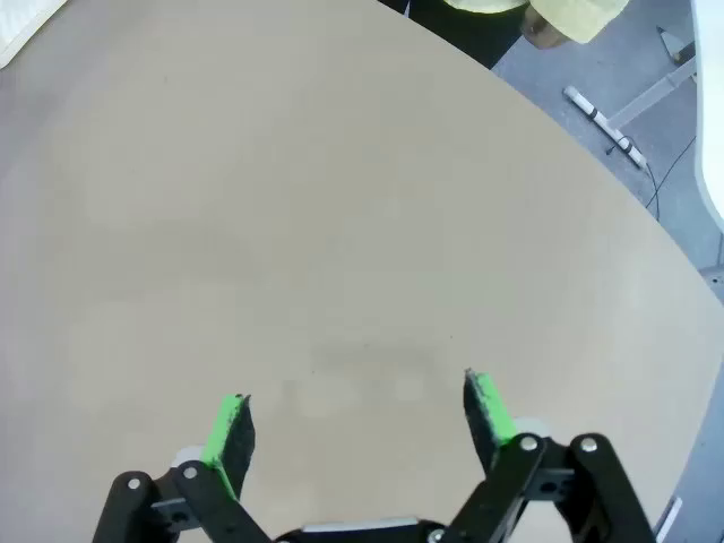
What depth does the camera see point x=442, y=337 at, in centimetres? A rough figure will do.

28 cm

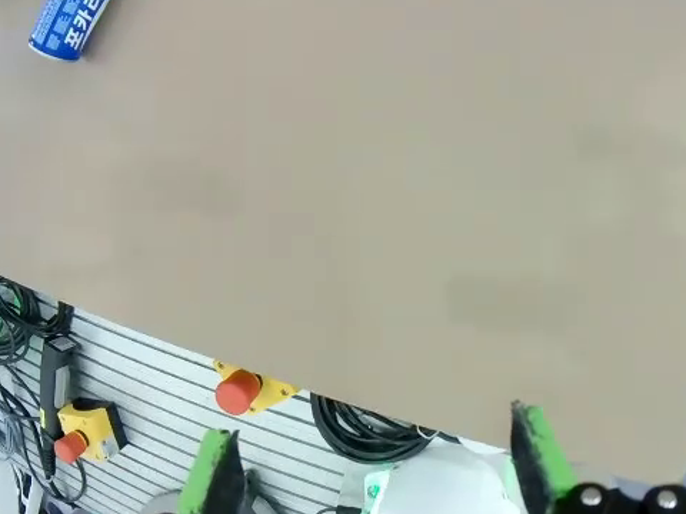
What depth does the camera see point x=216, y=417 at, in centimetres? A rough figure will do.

62 cm

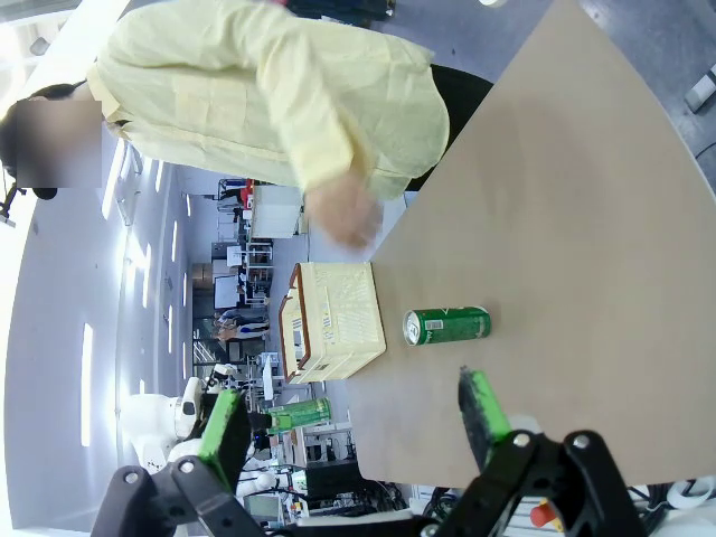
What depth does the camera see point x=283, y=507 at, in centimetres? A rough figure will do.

326 cm

